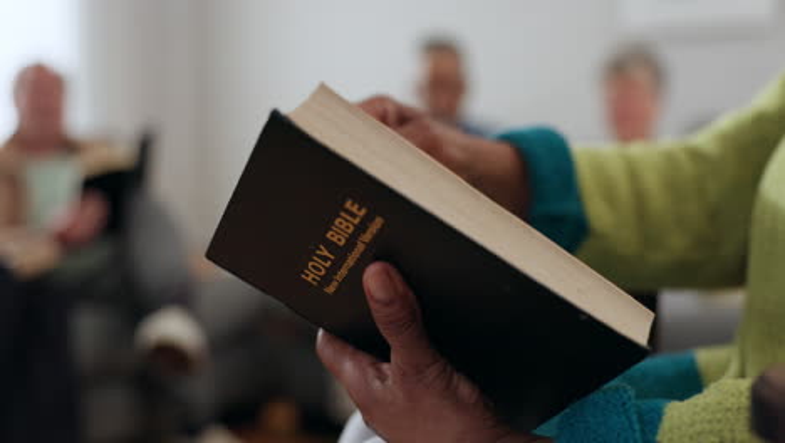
What's the z-distance of the black leather bible cover seen at (x=447, y=272) from the camera? In mm, please. Leave out the unit.

630

Next: overall length of the black leather bible cover seen at (x=447, y=272). In mm, please. Leave out the unit.

205

